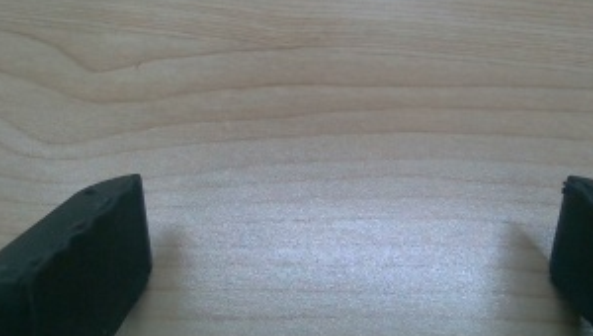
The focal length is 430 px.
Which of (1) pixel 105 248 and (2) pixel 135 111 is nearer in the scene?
(1) pixel 105 248

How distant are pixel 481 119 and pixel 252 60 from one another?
2.64 inches

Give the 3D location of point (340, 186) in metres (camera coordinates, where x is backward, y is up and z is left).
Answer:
(-0.108, -0.005, -0.011)

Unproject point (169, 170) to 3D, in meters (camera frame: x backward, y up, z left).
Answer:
(-0.111, -0.001, 0.032)

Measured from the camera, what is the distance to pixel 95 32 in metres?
0.133

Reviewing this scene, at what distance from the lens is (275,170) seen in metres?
0.110

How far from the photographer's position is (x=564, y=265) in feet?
0.263

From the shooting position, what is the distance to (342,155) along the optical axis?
4.41 inches

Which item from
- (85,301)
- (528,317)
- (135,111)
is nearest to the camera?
(85,301)

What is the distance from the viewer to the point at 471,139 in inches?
4.44

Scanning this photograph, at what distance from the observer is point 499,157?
11.0cm

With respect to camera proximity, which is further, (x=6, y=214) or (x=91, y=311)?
(x=6, y=214)

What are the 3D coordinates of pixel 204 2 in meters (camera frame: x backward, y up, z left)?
(-0.137, 0.053, 0.029)

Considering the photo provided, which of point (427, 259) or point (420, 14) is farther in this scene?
point (420, 14)

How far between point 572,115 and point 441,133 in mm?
37

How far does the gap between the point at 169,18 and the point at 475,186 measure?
103 millimetres

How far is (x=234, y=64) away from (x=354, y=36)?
37 mm

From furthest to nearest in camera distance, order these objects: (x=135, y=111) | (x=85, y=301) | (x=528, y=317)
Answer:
(x=135, y=111) > (x=528, y=317) > (x=85, y=301)

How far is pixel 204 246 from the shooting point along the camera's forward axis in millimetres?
102

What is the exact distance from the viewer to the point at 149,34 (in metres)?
0.132

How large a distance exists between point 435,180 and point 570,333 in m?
0.044

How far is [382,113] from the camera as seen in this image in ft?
0.384

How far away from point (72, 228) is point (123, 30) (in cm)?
8.6
